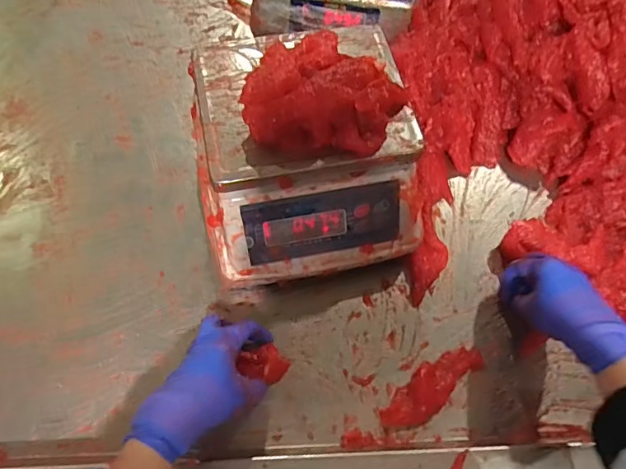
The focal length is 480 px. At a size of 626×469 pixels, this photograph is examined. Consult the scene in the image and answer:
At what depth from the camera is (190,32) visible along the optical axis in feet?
2.292

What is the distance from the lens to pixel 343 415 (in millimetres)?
501

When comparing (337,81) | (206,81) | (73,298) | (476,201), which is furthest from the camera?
(476,201)

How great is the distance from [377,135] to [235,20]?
0.382m

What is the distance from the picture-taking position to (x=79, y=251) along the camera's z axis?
56.7 cm

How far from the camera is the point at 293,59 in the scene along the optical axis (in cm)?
43.2

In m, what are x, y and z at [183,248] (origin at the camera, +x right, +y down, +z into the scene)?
(-0.154, 0.017, 0.566)

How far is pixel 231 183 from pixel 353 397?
26.1 cm

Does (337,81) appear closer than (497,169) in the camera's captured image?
Yes

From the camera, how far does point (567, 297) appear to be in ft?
1.461

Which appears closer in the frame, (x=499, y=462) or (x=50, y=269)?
(x=499, y=462)

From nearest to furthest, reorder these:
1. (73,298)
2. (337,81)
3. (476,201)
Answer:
(337,81), (73,298), (476,201)

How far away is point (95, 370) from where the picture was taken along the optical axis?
51.0cm

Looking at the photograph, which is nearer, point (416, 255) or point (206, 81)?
point (206, 81)

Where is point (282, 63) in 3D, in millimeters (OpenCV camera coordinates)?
(-28, -154, 429)

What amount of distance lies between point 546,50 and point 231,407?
20.96 inches

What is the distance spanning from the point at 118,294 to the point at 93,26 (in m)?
0.411

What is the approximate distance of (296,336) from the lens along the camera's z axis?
531mm

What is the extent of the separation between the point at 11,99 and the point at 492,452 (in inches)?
28.60

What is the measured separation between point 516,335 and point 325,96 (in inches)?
13.49

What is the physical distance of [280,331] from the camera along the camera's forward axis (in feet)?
1.744

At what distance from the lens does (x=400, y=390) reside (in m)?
0.508

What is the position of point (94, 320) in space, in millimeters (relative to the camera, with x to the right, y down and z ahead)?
(-244, 96, 531)
